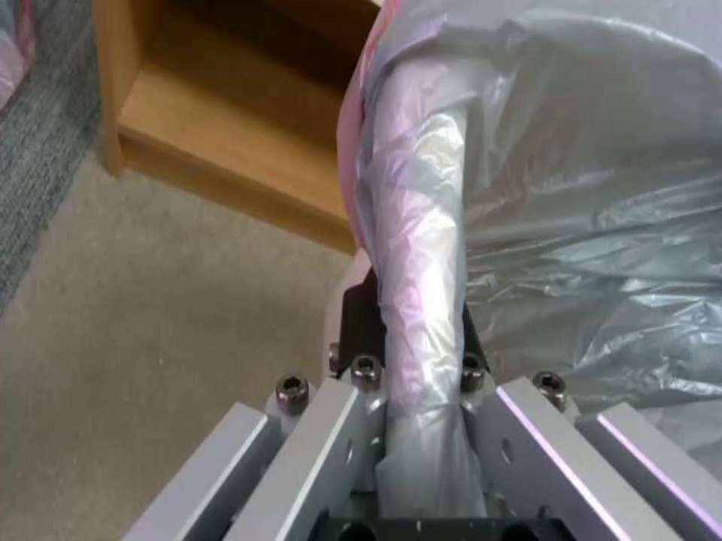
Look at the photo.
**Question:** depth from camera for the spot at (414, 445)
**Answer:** 9.2 cm

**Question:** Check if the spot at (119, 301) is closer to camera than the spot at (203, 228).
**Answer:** yep

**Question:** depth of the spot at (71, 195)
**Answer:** 41.2 cm

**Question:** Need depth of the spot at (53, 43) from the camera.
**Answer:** 47.7 cm

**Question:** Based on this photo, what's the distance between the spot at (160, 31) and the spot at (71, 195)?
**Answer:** 19.2 cm

